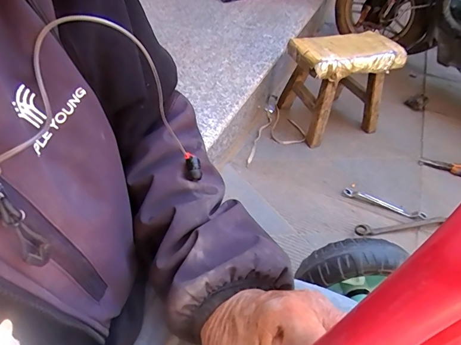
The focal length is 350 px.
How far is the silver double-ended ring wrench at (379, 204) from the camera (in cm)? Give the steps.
Edge pixels: (342, 191), (425, 218)
Actual span across the line of sight: about 21.8 cm
Span in pixels = sqrt((425 - 342)^2 + (218 - 191)^2) = 87 px
Depth = focal length * actual span / span in pixels = 350 * 21.8 / 87 = 87.7 cm
